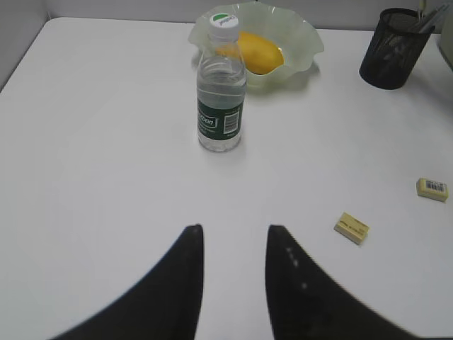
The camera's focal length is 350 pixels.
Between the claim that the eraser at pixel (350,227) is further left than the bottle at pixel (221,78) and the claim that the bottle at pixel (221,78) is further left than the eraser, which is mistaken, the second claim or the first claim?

the first claim

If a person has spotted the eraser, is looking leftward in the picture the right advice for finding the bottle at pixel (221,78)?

yes

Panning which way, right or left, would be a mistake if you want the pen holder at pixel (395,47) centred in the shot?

left

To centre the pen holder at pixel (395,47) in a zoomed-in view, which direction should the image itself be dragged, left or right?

left

